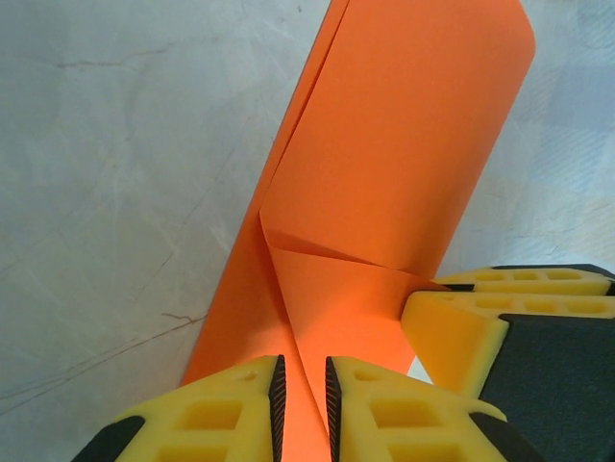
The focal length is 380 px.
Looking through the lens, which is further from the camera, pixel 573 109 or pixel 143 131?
pixel 573 109

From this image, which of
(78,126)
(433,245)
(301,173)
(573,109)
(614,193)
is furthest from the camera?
(614,193)

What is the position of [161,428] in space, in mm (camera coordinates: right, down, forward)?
(-23, 32, 60)

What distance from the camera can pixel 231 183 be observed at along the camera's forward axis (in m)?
0.080

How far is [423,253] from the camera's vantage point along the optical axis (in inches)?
5.58

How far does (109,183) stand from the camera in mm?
65

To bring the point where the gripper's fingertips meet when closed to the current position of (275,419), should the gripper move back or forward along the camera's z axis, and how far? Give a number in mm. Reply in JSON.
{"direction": "back", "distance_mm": 19}

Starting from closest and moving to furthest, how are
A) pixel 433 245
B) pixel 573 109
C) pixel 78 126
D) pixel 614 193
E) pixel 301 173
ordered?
1. pixel 78 126
2. pixel 301 173
3. pixel 433 245
4. pixel 573 109
5. pixel 614 193

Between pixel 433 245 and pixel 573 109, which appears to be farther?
pixel 573 109

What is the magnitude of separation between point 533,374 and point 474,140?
0.083 m

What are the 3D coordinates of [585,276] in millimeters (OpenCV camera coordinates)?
(98, 15, 130)

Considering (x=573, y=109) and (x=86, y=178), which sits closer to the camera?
(x=86, y=178)

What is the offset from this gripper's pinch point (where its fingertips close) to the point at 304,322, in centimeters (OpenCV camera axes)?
(0.0, -0.9, 1.6)

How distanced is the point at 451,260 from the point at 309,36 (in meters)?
0.113

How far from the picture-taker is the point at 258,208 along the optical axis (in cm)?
8.7

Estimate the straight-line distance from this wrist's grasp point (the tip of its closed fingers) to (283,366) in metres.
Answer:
0.008

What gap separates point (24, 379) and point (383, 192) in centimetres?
9.7

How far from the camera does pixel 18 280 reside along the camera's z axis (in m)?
0.061

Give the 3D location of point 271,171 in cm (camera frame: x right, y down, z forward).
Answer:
(-0.7, -1.4, 8.6)

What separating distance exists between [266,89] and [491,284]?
4.11 inches

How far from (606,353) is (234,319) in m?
0.092

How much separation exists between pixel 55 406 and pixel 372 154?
94 mm

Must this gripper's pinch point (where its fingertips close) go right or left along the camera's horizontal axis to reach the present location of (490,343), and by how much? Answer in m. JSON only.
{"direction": "right", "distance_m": 0.050}

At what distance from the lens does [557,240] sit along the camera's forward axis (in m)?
0.257

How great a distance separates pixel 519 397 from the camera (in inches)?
4.00

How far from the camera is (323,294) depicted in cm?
11.1

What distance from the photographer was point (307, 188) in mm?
95
